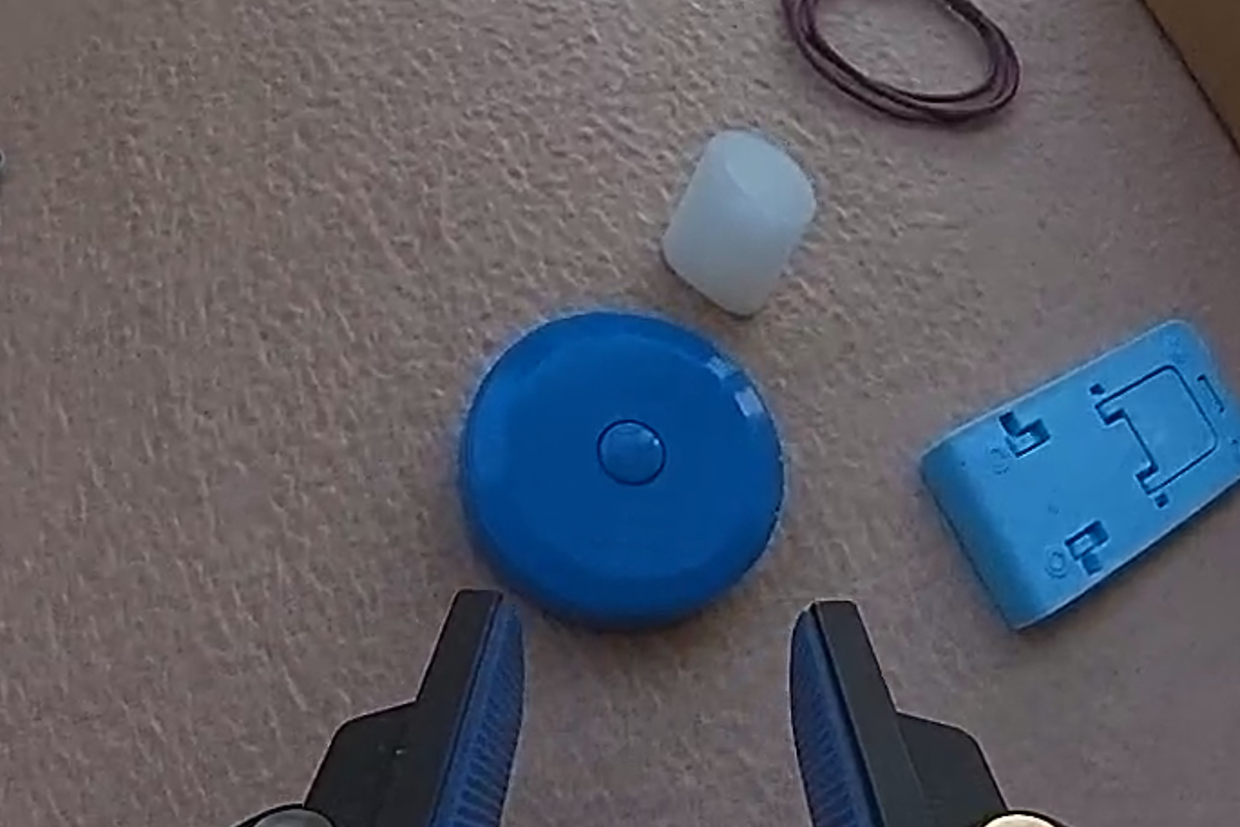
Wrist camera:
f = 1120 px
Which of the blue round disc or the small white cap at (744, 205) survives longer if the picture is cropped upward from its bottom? the small white cap
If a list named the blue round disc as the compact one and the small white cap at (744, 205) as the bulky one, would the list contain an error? yes
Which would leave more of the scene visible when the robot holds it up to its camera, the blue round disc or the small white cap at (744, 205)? the small white cap
